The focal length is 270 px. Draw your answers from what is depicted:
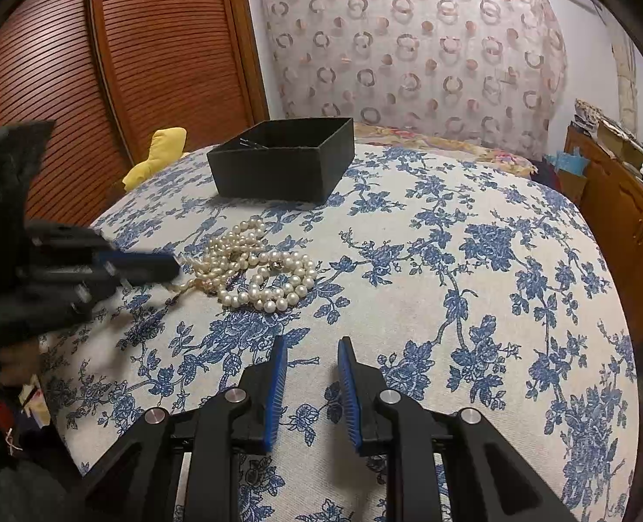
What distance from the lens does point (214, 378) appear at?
0.425ft

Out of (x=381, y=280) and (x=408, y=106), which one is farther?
(x=408, y=106)

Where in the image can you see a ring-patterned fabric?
(422,53)

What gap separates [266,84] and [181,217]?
222.7cm

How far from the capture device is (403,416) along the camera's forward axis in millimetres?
65

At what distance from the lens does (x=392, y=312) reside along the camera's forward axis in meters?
0.15

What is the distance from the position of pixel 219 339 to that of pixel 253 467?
80 mm

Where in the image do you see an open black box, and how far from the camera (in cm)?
(284, 161), 23.0 cm

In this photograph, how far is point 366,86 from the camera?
1.73 m

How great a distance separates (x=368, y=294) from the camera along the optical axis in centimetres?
16.5

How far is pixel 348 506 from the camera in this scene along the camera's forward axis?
7.7cm

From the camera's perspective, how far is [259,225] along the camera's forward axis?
22.5 cm

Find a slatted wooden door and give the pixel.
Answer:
[141, 66]

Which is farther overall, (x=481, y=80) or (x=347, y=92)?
(x=347, y=92)

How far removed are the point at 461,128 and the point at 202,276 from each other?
2125 millimetres

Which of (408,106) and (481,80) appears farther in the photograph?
(408,106)

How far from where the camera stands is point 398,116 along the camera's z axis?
1801 mm

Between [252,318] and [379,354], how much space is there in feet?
0.26

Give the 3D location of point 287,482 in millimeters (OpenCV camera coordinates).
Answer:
(-14, 98, 87)

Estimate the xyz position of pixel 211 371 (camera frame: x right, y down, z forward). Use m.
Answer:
(-0.062, 0.062, 0.132)
